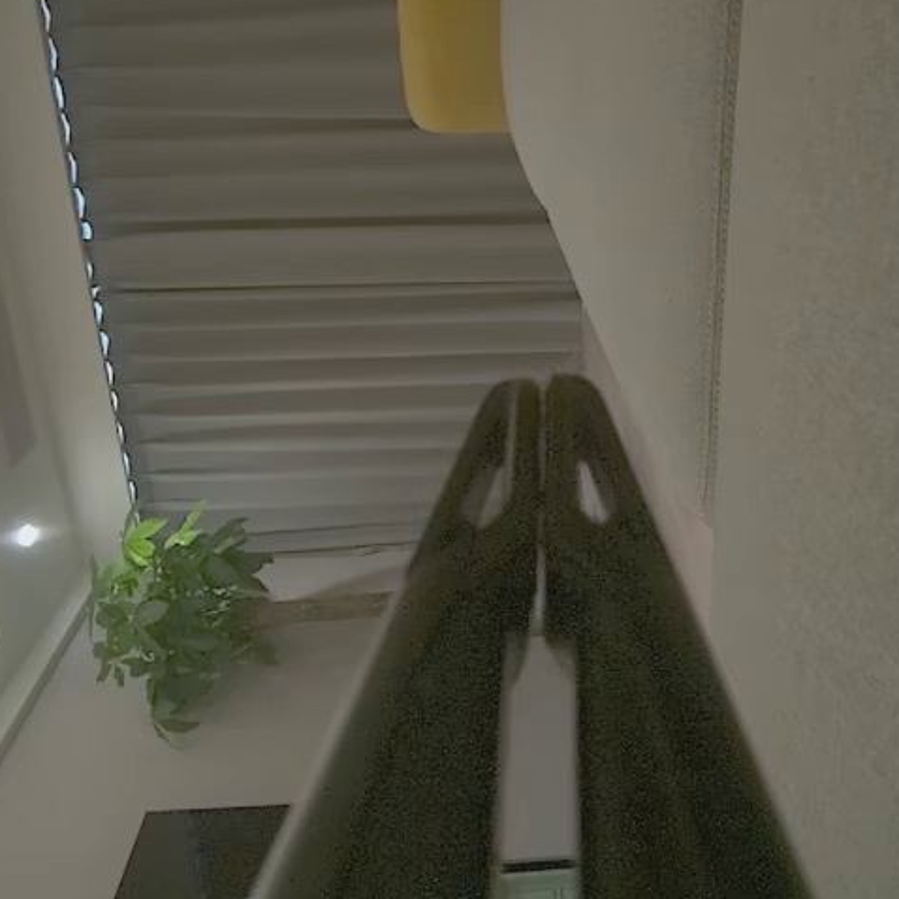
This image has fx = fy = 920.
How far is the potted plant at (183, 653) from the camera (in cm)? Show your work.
True size ≈ 72.1 cm
Endpoints: (174, 531), (189, 730)
Size in pixels = √((189 - 174)² + (730 - 531)²) = 200 px
Depth = focal length · true size / size in pixels = 920 · 72.1 / 200 = 331.7 cm
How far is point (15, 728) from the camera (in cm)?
325.8
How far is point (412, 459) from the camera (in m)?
4.250
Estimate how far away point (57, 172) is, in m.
3.585
